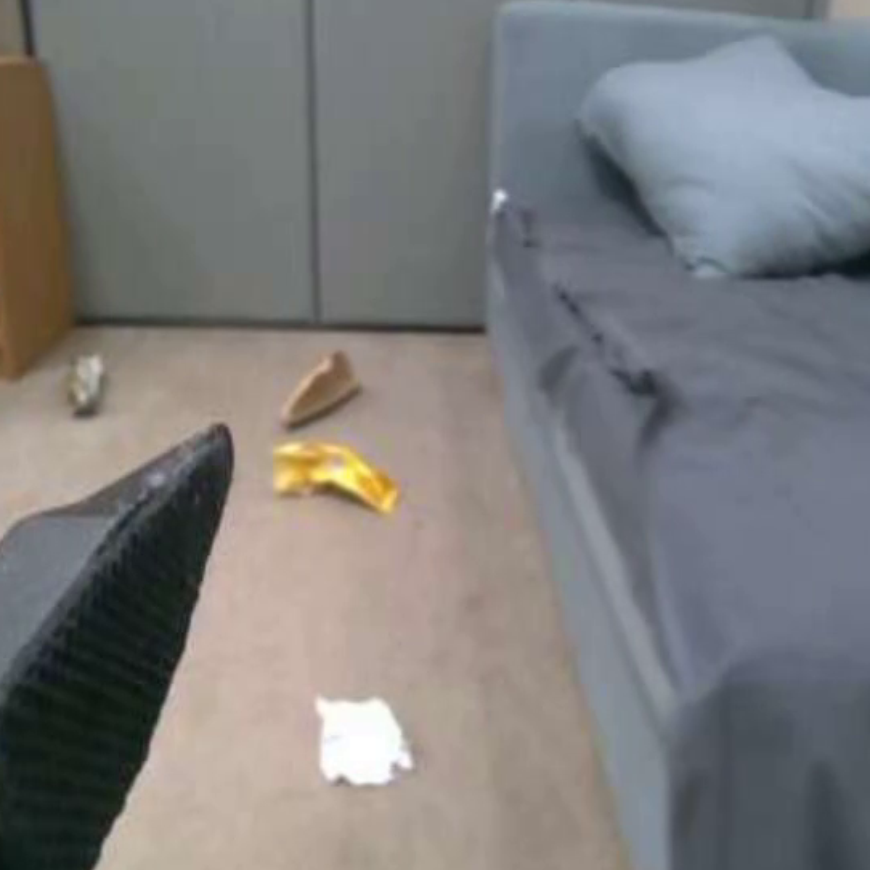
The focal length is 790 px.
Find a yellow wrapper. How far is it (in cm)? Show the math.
Location: (304, 466)
Endpoints: (273, 463), (396, 485)
Apparent size = √((396 - 273)² + (485 - 463)²) = 125 px
Physical size ≈ 18.7 cm
Depth = focal length · physical size / apparent size = 790 · 18.7 / 125 = 118.2 cm
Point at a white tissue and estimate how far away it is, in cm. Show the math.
Location: (368, 750)
Endpoints: (321, 741), (406, 741)
Apparent size = 406 - 321 = 85 px
Physical size ≈ 8.0 cm
Depth = focal length · physical size / apparent size = 790 · 8.0 / 85 = 74.4 cm
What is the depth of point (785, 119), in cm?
117.3
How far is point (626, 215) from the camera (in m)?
1.539
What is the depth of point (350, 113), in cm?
173.3
